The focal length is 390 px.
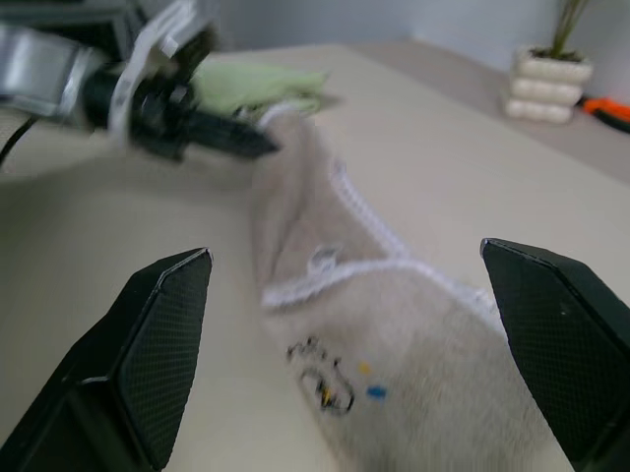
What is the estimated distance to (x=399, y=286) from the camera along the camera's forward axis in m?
0.27

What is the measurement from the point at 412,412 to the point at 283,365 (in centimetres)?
7.6

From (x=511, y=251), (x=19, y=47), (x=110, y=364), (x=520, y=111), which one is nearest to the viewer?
(x=110, y=364)

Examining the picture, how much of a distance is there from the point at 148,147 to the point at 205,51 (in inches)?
3.43

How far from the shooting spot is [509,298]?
90 mm

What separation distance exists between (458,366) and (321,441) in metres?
0.09

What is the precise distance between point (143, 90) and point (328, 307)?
0.20 metres

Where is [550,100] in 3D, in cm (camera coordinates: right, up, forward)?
(31.8, 17.7, 50.8)

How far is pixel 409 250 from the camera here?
0.30 metres

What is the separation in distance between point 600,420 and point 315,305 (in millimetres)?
200

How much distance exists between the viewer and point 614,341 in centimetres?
6.0

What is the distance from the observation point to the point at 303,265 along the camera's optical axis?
279 millimetres

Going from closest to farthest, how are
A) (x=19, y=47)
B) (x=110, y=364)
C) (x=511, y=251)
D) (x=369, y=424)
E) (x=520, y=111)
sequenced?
(x=110, y=364) → (x=511, y=251) → (x=369, y=424) → (x=19, y=47) → (x=520, y=111)

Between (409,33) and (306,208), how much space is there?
2.272 ft

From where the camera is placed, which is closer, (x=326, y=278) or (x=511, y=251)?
(x=511, y=251)

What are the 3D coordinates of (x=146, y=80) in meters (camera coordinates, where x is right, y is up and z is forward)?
(-0.117, 0.110, 0.275)

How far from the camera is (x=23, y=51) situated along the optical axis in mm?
264

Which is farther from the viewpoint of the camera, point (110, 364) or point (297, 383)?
point (297, 383)

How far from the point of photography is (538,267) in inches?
3.08

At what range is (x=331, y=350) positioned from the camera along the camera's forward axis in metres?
0.23

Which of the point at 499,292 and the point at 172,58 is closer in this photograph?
the point at 499,292

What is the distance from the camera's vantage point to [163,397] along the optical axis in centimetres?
6.9

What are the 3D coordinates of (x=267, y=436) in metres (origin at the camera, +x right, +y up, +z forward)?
(-0.022, -0.102, 0.196)
